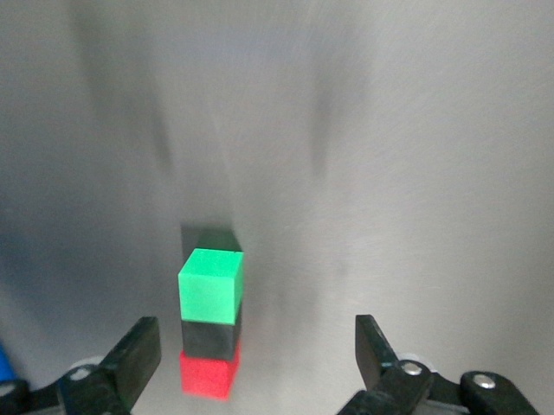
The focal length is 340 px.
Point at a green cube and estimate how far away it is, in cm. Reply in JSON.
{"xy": [210, 277], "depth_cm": 19.0}
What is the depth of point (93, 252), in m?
0.239
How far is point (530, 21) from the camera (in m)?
0.166
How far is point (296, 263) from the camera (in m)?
0.231
